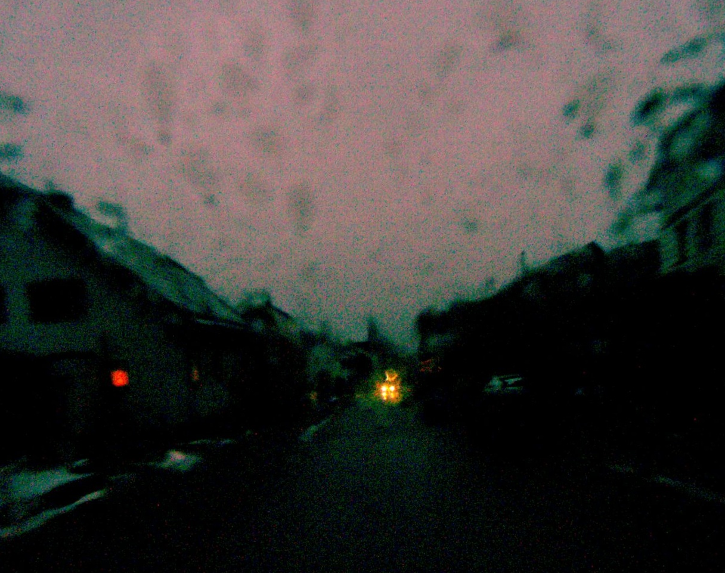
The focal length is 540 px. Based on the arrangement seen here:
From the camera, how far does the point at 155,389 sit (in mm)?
17879

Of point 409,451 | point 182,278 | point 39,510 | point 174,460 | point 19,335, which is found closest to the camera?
point 39,510

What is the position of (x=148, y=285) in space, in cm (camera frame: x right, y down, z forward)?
(-722, 5, 1837)

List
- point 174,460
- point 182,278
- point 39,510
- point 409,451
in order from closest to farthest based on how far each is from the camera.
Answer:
point 39,510
point 174,460
point 409,451
point 182,278

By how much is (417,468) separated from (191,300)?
13868 millimetres

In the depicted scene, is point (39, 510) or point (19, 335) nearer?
point (39, 510)

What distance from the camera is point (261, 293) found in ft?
171

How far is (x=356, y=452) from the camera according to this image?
13971 millimetres

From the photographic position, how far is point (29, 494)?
6556 mm

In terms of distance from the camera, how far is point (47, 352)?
59.2 feet

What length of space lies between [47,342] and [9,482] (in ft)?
43.0

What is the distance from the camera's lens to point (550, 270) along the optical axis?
4728cm

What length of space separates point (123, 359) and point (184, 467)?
26.7 ft

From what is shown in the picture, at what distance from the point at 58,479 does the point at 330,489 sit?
13.6 ft

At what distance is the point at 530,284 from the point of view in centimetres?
4993

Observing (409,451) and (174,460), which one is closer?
(174,460)

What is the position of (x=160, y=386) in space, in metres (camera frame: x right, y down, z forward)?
(-6.87, 3.35, 17.88)

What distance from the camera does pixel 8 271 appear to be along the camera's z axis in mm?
18346

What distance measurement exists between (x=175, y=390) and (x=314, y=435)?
16.2ft

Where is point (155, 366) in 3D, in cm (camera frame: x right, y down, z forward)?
(-702, 271, 1796)

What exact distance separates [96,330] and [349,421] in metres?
12.9

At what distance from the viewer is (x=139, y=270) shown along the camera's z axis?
781 inches

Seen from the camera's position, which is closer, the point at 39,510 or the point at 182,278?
the point at 39,510
